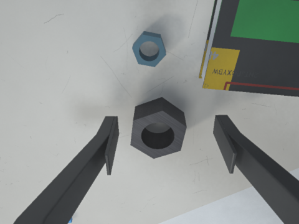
> Which object, the spot at (92, 217) or the spot at (177, 68), has more distance to the camera?
the spot at (92, 217)
> Is the distance from the camera to the spot at (154, 58) smaller than the distance from the camera to the nut @ (160, 140)? True or false?
true
> Looking at this photo, is the spot at (142, 164) farther from the camera than the spot at (116, 15)? True or false?
true
> What's the camera depth reading for the spot at (70, 139)?
205 mm
